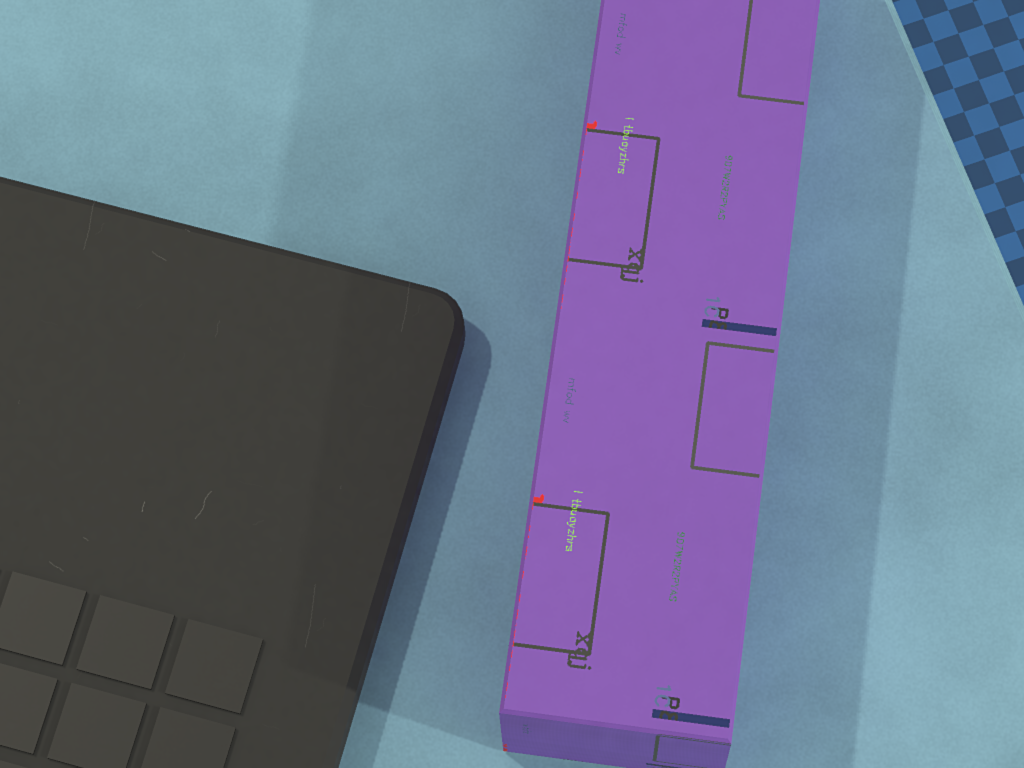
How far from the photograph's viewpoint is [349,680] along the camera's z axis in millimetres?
622

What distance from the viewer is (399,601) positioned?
0.639 metres

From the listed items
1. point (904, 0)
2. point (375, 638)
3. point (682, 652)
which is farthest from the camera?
point (904, 0)

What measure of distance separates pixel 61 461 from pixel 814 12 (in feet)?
0.599

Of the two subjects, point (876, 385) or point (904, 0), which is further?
point (904, 0)

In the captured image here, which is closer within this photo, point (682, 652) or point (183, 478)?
point (682, 652)

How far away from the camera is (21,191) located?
65.6 cm

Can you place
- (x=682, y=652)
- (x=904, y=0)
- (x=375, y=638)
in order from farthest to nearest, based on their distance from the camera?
(x=904, y=0) > (x=375, y=638) > (x=682, y=652)

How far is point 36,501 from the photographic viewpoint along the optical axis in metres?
0.635

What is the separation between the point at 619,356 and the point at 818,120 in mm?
91

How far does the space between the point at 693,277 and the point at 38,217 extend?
14.4 cm

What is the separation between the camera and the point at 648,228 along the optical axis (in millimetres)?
621

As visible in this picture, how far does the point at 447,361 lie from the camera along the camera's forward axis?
643mm

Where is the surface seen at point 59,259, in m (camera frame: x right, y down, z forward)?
(-0.096, -0.027, 0.651)

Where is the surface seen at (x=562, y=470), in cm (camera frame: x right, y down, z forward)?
(1.0, 1.7, 60.5)

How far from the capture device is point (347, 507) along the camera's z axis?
2.078ft

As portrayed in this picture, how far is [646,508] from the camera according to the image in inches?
23.72

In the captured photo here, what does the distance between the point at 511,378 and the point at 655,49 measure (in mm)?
77

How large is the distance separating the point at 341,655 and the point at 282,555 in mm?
25

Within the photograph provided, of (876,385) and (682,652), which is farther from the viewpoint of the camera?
(876,385)

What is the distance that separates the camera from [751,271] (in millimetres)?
617

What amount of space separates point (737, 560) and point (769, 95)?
0.325ft

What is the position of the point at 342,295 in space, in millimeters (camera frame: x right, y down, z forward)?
(-36, -19, 648)
